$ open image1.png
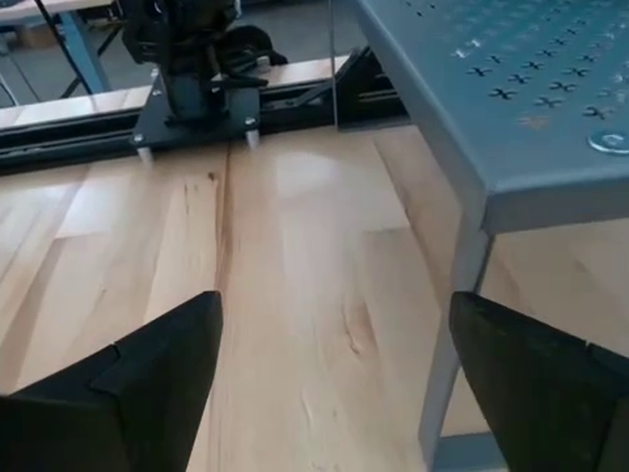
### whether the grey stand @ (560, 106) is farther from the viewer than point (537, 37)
Nope

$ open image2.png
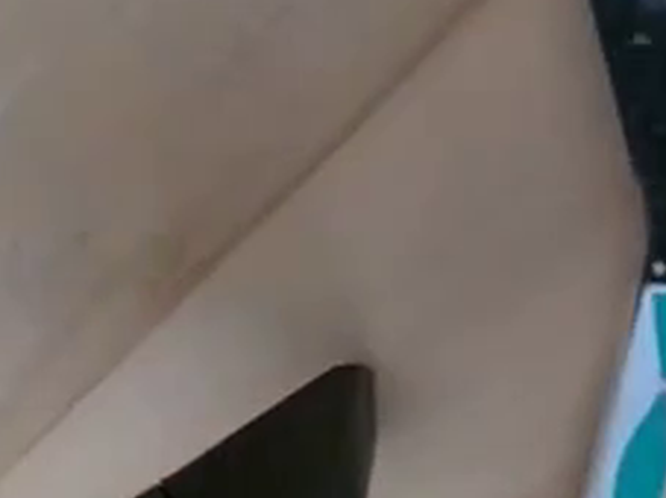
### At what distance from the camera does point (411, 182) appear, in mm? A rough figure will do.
98 millimeters

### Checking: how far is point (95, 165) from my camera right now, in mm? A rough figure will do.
100 millimeters

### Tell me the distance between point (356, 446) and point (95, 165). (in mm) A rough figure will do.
39 millimeters

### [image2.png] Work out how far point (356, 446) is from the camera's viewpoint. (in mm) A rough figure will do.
99 millimeters

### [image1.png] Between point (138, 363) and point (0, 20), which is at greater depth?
Point (0, 20)

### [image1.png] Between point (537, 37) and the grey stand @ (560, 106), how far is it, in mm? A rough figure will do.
46 millimeters

